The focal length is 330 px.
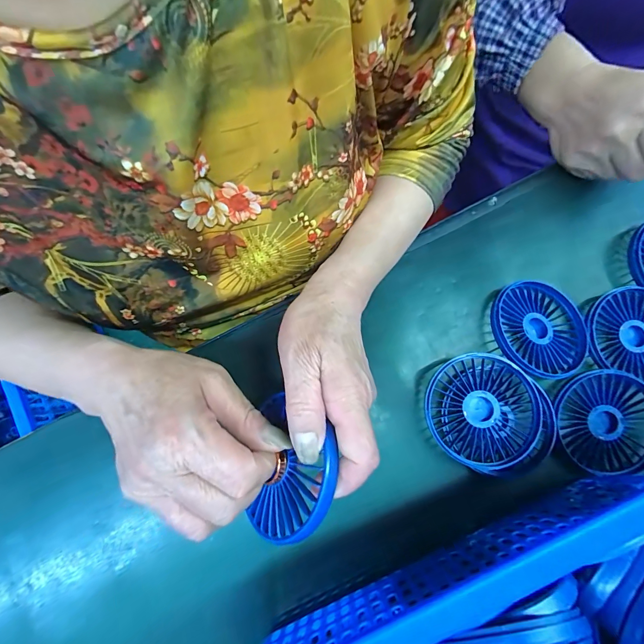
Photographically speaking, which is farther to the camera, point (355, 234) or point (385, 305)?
point (385, 305)

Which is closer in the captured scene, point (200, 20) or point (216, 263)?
point (200, 20)

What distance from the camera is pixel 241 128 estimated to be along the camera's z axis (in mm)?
164

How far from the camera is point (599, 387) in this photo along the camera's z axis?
287 millimetres

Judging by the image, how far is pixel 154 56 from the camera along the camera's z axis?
0.132 m

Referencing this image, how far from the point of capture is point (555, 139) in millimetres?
328

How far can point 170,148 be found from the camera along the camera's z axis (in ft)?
0.503

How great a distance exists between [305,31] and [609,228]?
13.97 inches

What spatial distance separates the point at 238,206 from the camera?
196 mm

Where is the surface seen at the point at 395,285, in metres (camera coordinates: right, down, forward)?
(0.069, -0.034, 0.308)

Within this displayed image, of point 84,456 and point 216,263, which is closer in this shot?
point 216,263

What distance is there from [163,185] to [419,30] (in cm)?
15.9

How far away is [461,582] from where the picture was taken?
0.198 m

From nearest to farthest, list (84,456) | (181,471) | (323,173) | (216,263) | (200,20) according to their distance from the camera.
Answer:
1. (200,20)
2. (181,471)
3. (323,173)
4. (216,263)
5. (84,456)

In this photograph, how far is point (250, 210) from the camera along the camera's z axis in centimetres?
20.1

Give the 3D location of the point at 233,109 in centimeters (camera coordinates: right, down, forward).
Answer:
(-4.2, -10.1, 15.7)

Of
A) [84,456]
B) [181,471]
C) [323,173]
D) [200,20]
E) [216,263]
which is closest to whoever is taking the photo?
[200,20]

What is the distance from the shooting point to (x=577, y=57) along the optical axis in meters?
0.303

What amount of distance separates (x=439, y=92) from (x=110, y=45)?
0.198m

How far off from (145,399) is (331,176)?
0.165 meters

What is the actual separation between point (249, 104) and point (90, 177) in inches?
3.39

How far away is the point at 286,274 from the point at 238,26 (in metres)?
0.142

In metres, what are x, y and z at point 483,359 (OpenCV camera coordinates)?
(0.136, 0.032, 0.279)
